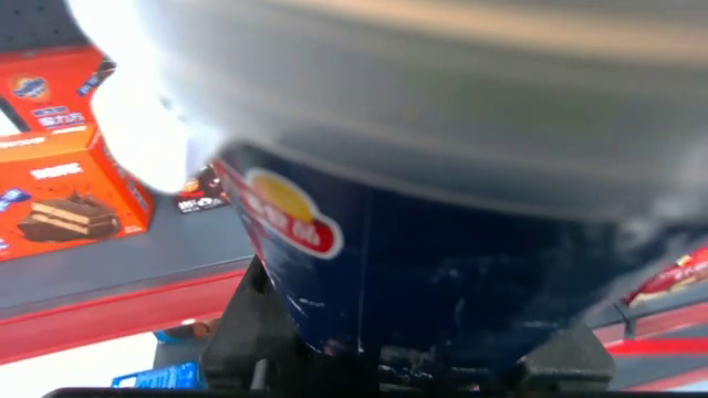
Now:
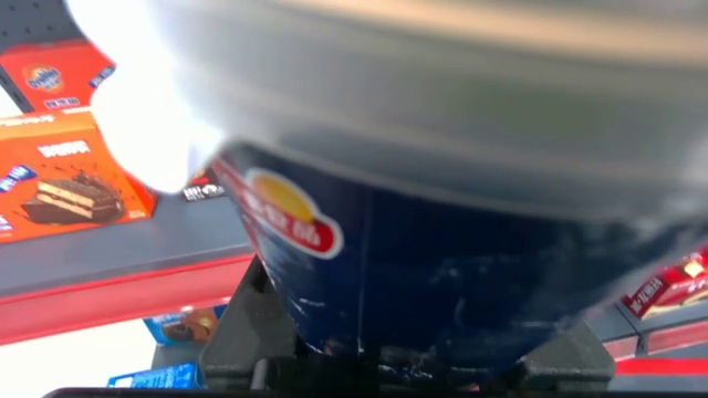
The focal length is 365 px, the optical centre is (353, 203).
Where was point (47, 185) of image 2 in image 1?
[41, 205]
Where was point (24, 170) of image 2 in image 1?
[19, 192]
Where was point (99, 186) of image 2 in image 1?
[93, 204]
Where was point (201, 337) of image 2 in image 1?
[202, 334]
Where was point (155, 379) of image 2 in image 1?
[158, 379]
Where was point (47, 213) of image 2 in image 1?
[42, 232]
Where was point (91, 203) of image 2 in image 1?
[86, 221]
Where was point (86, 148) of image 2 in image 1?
[79, 169]
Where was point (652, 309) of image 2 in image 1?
[640, 296]
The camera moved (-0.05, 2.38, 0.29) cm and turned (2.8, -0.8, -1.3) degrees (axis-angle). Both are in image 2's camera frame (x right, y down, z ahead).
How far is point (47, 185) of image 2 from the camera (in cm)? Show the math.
Match in image 1: (41, 205)
Lens distortion: small
With the camera's turn undone = (41, 205) rotated by (-2.8, 0.8, 1.3) degrees = (49, 216)
Disparity in y = 216 - 185 = 31 px
Pixels from centre = 216 - 203 = 13 px
Depth = (focal length * move down - pixels from centre * move ahead) / disparity = (365 * 2.38 - 13 * 0.29) / 31 = (868.7 - 3.77) / 31 = 864.93 / 31 = 27.9 cm
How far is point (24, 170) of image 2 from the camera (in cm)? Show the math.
Match in image 1: (19, 192)
Lens distortion: small
With the camera's turn undone = (19, 192) rotated by (-2.8, 0.8, 1.3) degrees = (29, 202)
Disparity in y = 202 - 170 = 32 px
Pixels from centre = 202 - 203 = -1 px
Depth = (focal length * move down - pixels from centre * move ahead) / disparity = (365 * 2.38 - (-1) * 0.29) / 32 = (868.7 - (-0.29)) / 32 = 868.99 / 32 = 27.2 cm
